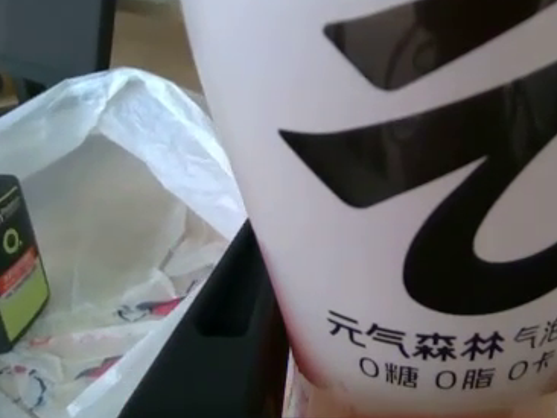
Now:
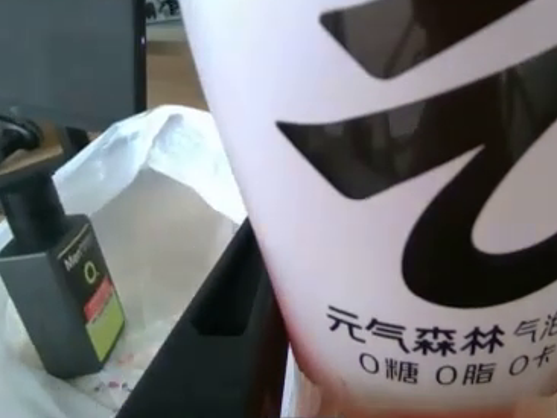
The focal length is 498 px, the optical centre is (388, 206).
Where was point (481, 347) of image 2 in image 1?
moved
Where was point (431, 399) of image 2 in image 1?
moved
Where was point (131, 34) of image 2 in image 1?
out of view
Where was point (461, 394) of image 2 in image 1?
moved
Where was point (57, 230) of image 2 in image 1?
out of view
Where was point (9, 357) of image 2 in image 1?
out of view
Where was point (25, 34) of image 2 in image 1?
out of view
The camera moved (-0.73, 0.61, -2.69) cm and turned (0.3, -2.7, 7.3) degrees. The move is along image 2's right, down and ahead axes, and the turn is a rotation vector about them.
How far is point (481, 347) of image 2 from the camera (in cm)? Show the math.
Same point in image 1: it moved, so can't triangulate
Estimated depth ≈ 7.5 cm
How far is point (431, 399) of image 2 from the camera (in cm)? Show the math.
Same point in image 1: it moved, so can't triangulate
Estimated depth ≈ 8.2 cm
